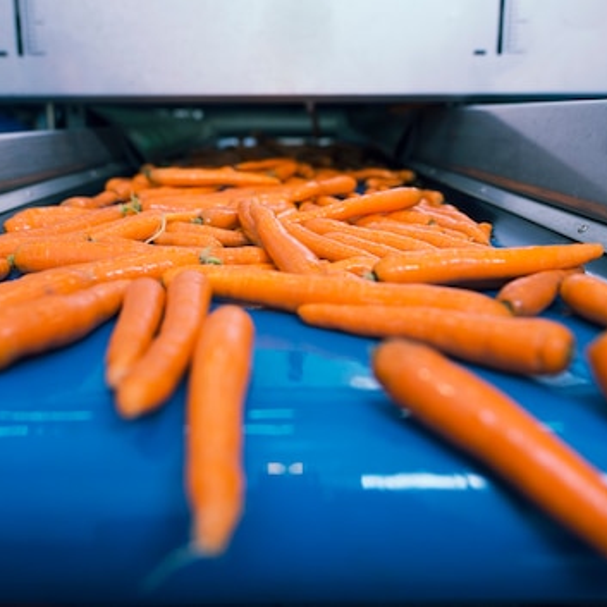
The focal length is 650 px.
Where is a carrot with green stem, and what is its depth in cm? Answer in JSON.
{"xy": [336, 289], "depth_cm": 35.3}
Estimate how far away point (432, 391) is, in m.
0.26
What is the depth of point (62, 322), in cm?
30.8
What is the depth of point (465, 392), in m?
0.25
